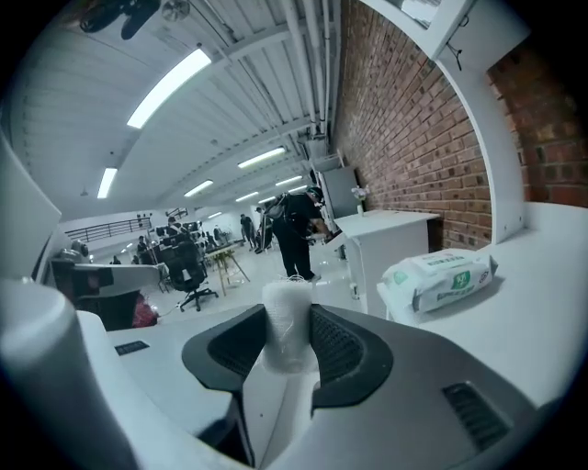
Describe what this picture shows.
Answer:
A gripper holds a white object in a large room with a brick wall, a packet on a white surface, office chairs and people in the background.
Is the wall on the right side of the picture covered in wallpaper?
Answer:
No, it's bare brick.
Estimate the distance from the camera to the small white wrapped roll at (x=287, y=302).
Answer:
Approximately 8.7 cm.
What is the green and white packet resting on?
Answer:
The green and white packet is on a white surface on the right.
Compute the norm of the vector from the point at (x=193, y=276) to the point at (x=390, y=288).
Answer:
Approximately 228.6 cm.
What's the as-the-crow-flies distance from the point at (x=240, y=304) to the point at (x=345, y=146)?
Answer:
Approximately 292.1 cm.
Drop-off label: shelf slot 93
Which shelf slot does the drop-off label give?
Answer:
The label gives shelf slot 93.
distance the point at (x=414, y=216) and the small white wrapped roll at (x=287, y=302)
Answer:
Approximately 105.9 cm.
